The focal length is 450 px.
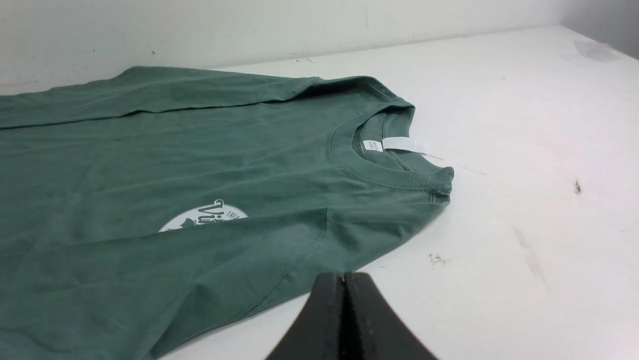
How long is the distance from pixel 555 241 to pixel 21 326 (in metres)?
0.37

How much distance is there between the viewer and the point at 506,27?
76.5cm

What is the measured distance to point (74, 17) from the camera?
66.9 cm

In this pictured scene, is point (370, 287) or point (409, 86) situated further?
point (409, 86)

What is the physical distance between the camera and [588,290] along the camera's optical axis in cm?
29.3

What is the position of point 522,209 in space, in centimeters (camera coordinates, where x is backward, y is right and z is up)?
(-36.6, 15.6, -1.7)

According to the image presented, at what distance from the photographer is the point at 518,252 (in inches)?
12.81

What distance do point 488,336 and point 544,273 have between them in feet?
0.23

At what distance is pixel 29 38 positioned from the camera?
2.220 feet

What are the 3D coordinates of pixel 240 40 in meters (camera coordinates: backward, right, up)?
(-0.719, -0.140, 0.234)

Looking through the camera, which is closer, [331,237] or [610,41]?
[331,237]

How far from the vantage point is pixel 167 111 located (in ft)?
1.88

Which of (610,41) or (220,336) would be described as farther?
(610,41)

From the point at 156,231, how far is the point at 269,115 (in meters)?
0.22

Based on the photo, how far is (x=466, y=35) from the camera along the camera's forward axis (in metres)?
0.76

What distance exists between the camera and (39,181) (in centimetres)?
40.4

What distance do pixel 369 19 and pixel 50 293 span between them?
591mm

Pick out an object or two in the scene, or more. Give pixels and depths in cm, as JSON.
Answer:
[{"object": "collar", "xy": [343, 144], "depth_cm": 47.1}]
